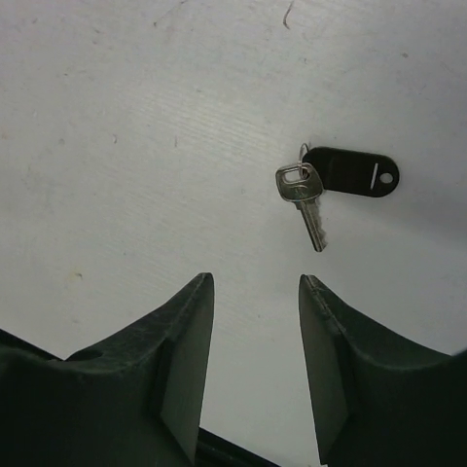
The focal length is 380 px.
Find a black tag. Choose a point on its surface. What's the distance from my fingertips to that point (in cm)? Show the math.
Where the fingertips would meet: at (255, 280), depth ~ 14.9 cm
Black tag: at (365, 174), depth ~ 18.9 cm
Forward = object depth - fingertip depth = 18.9 - 14.9 = 4.0 cm
Right of the fingertips ~ 5.4 cm
Down from the fingertips ~ -4.7 cm
Straight-line distance = sqrt(forward**2 + right**2 + down**2) = sqrt(4.0**2 + 5.4**2 + (-4.7)**2) = 8.2 cm
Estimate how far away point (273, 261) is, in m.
0.230
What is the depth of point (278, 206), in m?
0.213
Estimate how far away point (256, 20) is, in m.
0.174
